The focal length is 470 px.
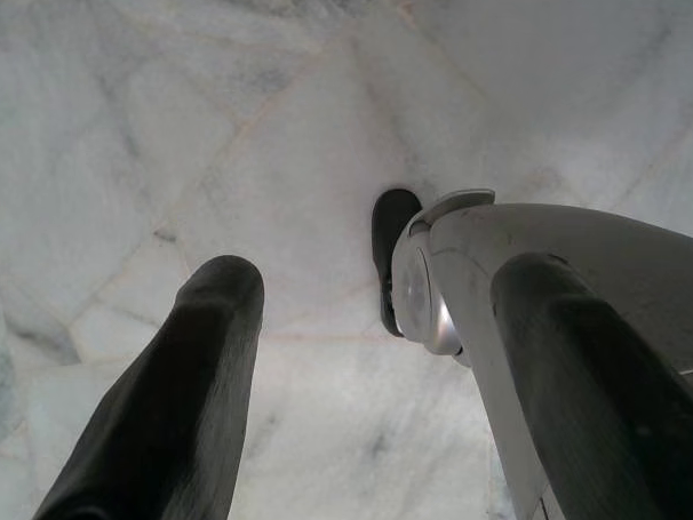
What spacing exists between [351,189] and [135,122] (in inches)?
11.32

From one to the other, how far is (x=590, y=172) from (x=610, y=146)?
0.038 meters

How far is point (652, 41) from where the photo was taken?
1.806ft

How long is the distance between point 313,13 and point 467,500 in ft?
2.206

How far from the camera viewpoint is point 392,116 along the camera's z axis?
0.570m

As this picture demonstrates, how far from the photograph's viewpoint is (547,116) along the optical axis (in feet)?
1.859

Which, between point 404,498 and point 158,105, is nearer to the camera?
point 158,105

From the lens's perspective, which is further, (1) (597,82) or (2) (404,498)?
(2) (404,498)

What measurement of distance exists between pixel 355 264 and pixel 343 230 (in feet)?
0.154

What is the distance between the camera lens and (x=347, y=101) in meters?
0.569

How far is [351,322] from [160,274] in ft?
0.857

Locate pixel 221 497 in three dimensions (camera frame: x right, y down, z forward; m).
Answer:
(-0.020, 0.037, 0.072)

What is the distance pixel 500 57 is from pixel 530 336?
55.6 cm

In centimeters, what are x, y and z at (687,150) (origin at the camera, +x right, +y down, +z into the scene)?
(42.3, -13.6, 57.0)

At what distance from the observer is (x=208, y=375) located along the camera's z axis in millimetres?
65

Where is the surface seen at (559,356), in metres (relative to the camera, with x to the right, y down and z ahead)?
(0.034, 0.016, 0.075)

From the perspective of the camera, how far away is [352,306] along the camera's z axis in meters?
0.612

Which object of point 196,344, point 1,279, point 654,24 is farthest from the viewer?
point 1,279

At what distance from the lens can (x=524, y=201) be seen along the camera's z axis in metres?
0.584

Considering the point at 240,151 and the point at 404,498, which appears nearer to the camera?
the point at 240,151

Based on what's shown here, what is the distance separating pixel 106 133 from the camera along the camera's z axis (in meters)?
0.588

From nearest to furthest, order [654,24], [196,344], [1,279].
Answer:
[196,344] < [654,24] < [1,279]

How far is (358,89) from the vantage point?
1.857 feet
